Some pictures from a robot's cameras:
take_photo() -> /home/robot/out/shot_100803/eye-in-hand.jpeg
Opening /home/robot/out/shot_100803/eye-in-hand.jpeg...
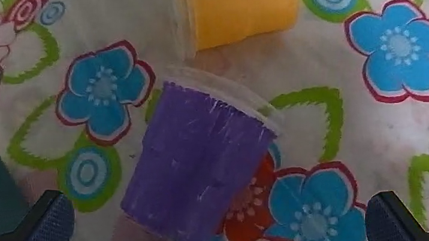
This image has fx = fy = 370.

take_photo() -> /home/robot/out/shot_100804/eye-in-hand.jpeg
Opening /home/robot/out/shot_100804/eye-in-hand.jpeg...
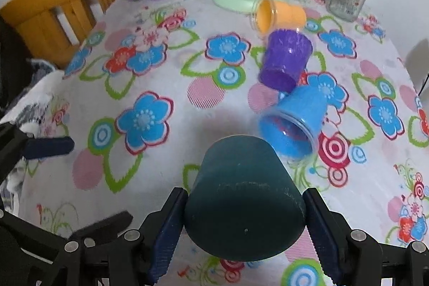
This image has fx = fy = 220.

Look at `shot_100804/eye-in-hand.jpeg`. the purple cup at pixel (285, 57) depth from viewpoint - 10.7 inches
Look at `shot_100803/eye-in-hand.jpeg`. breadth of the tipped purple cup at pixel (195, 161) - 2.3 inches
